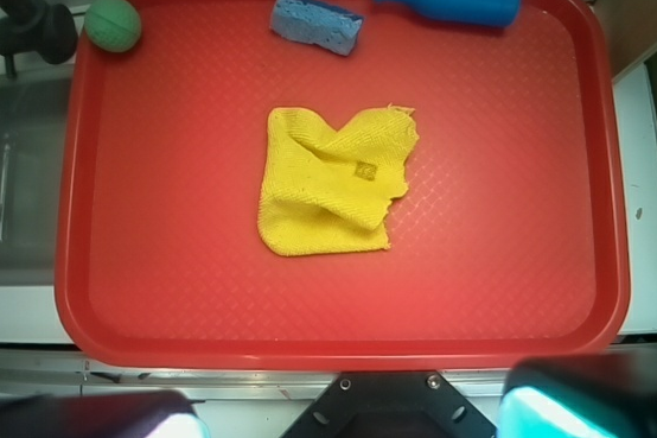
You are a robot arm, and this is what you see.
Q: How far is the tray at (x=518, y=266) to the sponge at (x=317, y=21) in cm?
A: Approximately 23.9cm.
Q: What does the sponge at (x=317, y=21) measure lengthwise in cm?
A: It comes to about 6.8cm.
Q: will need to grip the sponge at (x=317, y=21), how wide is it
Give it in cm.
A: About 3.3cm.
